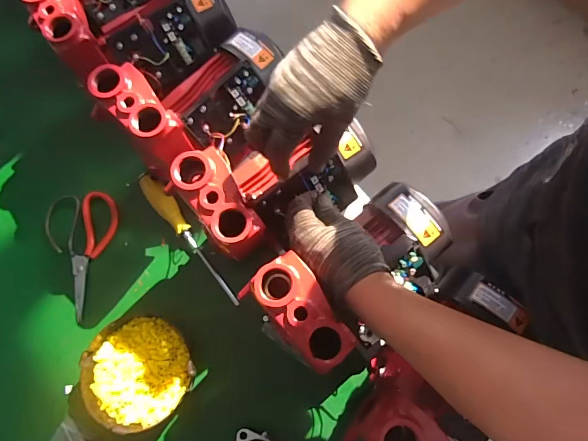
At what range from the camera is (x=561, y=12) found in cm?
143.9

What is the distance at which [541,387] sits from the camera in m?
0.258

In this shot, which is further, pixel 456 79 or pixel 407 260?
pixel 456 79

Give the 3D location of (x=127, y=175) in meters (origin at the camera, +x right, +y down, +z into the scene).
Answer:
(-0.265, -0.071, 0.611)

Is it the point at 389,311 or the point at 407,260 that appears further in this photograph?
the point at 407,260

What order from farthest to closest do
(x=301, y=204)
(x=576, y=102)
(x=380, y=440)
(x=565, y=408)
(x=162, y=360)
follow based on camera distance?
1. (x=576, y=102)
2. (x=162, y=360)
3. (x=301, y=204)
4. (x=380, y=440)
5. (x=565, y=408)

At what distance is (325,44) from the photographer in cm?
33.4

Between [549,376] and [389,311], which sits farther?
[389,311]

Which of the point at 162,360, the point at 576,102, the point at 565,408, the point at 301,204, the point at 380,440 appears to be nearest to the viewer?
the point at 565,408

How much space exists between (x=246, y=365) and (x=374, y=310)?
0.909 ft

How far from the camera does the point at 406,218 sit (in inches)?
18.33

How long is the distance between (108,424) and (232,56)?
1.689 feet

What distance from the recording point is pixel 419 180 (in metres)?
1.403

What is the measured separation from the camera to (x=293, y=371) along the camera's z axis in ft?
1.811

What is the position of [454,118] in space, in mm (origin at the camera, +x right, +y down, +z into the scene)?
(594, -378, 1421)

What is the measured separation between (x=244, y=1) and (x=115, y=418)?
62.67 inches

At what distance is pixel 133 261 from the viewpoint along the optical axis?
1.921 feet

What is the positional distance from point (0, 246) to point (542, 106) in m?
1.667

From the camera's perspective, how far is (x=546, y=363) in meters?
0.274

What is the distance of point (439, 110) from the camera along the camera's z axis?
1.439m

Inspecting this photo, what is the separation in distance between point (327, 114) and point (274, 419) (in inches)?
16.17

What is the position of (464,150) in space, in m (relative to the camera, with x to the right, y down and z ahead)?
(0.620, -0.253, 1.393)

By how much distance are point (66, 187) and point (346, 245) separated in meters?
0.483
